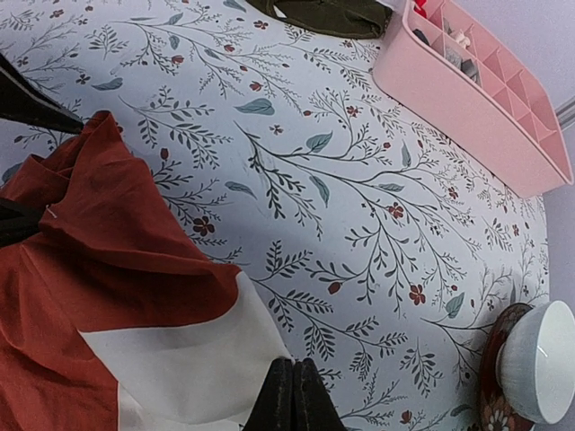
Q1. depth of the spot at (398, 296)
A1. 230 millimeters

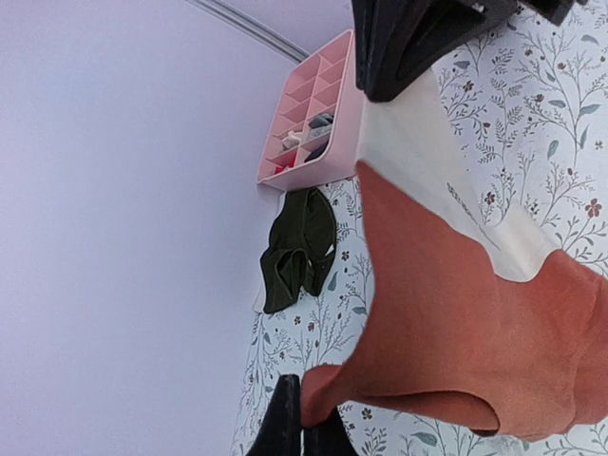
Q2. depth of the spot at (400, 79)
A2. 126 millimeters

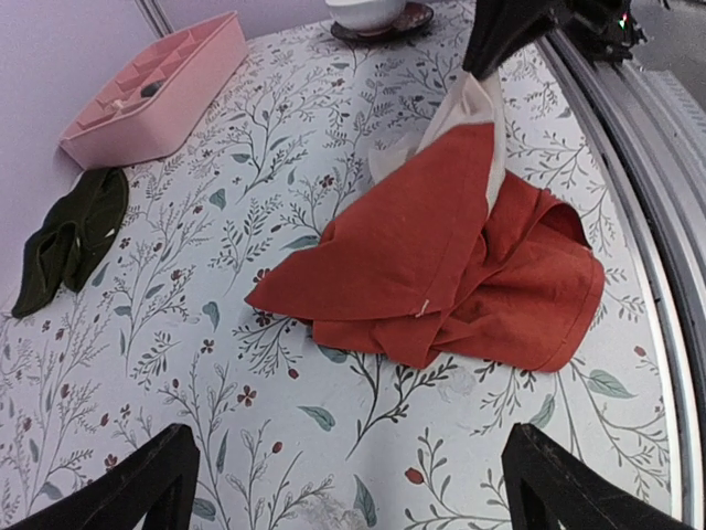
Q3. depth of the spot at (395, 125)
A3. 352 millimeters

